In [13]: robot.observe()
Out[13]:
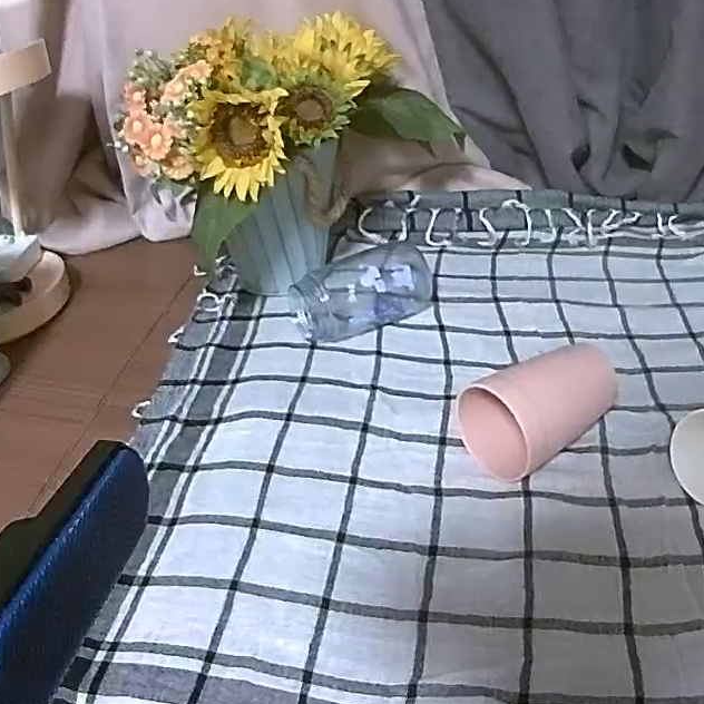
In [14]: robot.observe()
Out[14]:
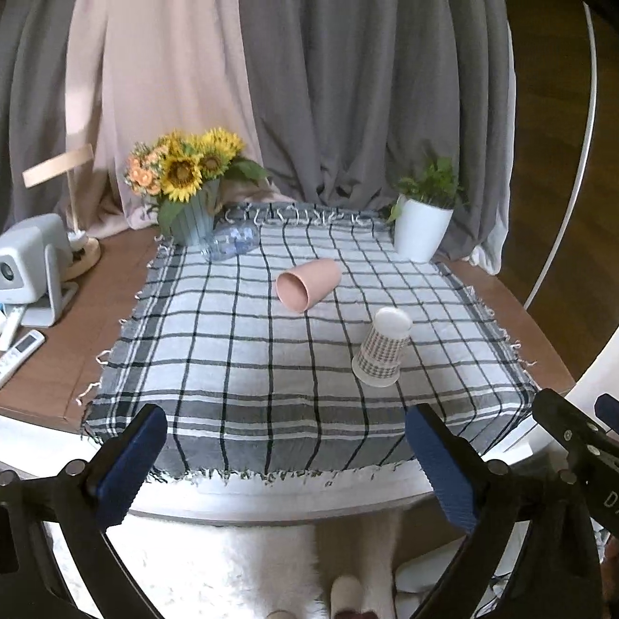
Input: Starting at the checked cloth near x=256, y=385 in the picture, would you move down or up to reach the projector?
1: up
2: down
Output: 1
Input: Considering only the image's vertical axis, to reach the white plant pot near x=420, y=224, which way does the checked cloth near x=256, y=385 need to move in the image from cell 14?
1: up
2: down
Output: 1
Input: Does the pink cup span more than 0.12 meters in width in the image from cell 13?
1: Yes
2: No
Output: 2
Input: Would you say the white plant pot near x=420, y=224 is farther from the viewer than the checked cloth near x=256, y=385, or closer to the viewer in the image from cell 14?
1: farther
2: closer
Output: 1
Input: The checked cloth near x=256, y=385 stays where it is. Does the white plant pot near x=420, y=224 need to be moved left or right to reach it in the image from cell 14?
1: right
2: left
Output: 2
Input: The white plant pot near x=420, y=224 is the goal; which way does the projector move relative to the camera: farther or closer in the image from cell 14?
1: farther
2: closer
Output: 1
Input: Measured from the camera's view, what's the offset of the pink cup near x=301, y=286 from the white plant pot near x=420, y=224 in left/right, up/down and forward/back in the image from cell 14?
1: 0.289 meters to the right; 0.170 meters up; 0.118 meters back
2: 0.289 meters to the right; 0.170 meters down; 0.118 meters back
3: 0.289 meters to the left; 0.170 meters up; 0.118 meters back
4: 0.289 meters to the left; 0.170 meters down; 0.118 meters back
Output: 4
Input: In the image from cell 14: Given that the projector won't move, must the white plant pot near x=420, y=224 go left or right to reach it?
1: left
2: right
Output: 1
